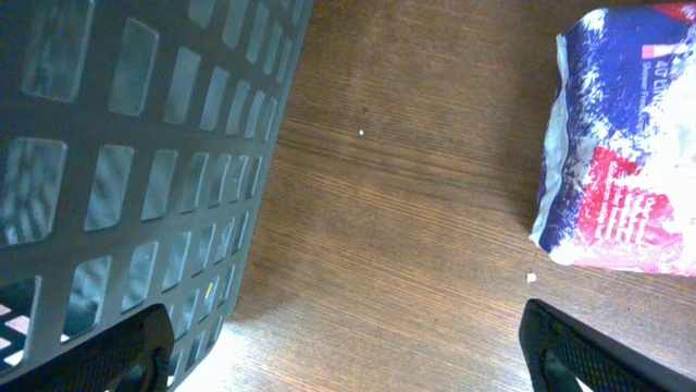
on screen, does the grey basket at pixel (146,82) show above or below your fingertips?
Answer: above
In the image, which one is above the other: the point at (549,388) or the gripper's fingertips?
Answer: the gripper's fingertips
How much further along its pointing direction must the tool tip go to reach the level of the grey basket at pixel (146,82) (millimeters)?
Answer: approximately 46 mm
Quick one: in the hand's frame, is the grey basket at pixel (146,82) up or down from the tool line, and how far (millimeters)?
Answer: 56 mm up
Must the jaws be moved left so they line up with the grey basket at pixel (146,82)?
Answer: yes
